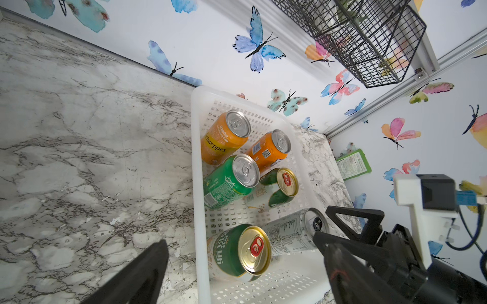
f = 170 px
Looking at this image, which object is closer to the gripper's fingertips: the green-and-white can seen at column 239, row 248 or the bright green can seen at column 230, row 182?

green-and-white can

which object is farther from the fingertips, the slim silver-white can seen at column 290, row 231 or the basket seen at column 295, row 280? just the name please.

basket

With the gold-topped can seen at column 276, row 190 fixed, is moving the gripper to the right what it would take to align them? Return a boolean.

true

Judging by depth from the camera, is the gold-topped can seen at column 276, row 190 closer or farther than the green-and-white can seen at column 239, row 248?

farther

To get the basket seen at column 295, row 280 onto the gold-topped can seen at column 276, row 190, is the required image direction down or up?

up

